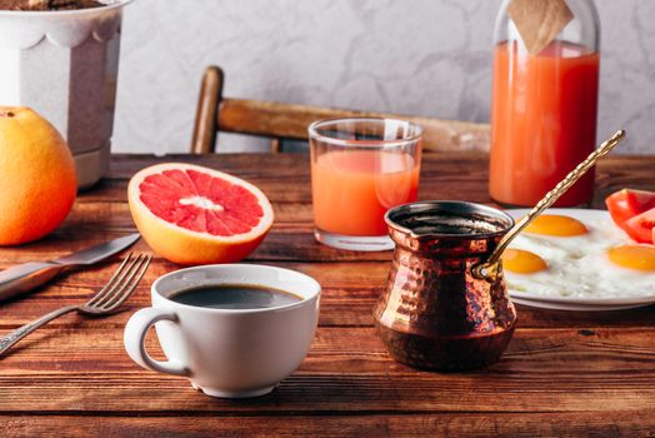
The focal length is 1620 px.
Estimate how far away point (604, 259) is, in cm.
112.3
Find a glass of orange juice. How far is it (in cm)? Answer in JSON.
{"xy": [361, 178], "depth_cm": 121.4}
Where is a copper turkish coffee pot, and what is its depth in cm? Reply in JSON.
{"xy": [454, 278], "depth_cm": 95.2}
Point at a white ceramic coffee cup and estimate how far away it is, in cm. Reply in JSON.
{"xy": [226, 332], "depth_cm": 90.6}
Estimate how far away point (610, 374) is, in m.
0.978
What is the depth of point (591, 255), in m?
1.133
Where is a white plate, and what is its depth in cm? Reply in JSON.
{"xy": [574, 305], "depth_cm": 106.3}
